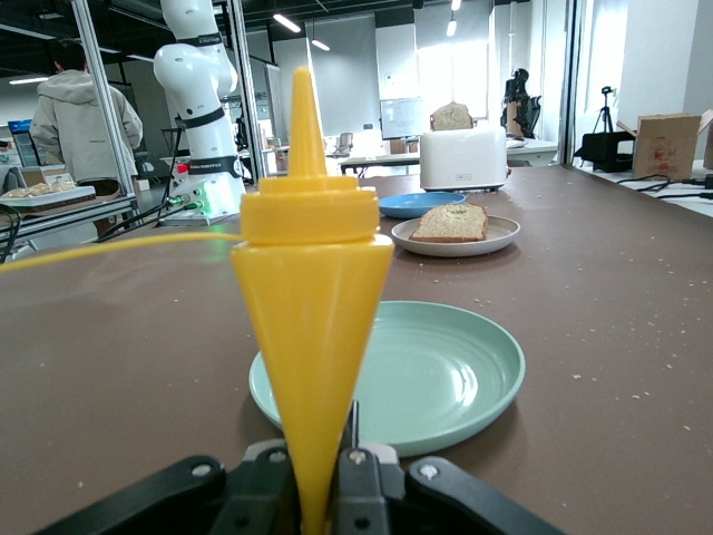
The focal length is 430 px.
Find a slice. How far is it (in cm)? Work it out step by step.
Position in the image: (447, 223)
Opposite edges: (419, 223), (487, 223)
Apparent size = 487 - 419 = 68 px
Real size: about 10.8 cm
Depth = focal length * real size / apparent size = 430 * 10.8 / 68 = 68.3 cm
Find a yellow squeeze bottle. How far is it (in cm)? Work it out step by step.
Position in the image: (313, 259)
Opposite edges: (240, 285), (373, 318)
Apparent size = sqrt((373 - 240)^2 + (318 - 285)^2) = 137 px
Real size: about 3.6 cm
Depth = focal length * real size / apparent size = 430 * 3.6 / 137 = 11.3 cm
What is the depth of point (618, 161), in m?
1.353
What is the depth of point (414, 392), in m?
0.308
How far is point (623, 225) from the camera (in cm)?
71.2
